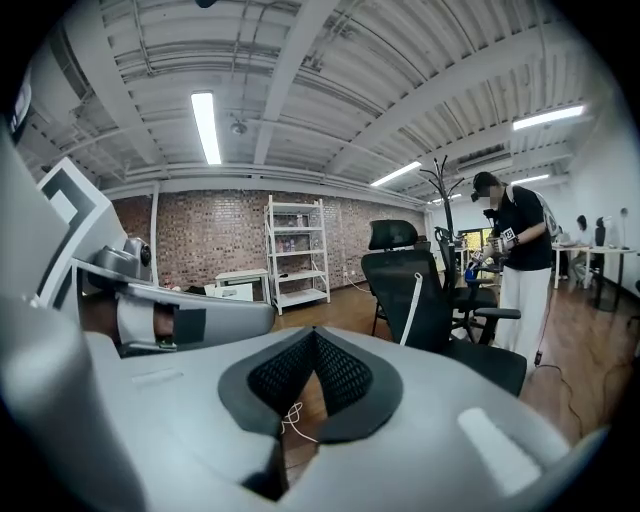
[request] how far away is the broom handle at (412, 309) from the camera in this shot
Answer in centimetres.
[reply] 52.3 cm
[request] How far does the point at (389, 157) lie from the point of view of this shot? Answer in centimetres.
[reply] 281.1 cm
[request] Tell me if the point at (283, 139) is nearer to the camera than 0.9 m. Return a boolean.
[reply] False
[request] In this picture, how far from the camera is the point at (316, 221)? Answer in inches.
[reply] 128.1 in
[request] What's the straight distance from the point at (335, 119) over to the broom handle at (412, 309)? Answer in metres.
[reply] 2.541 m
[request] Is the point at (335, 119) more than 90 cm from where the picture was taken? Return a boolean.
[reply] True
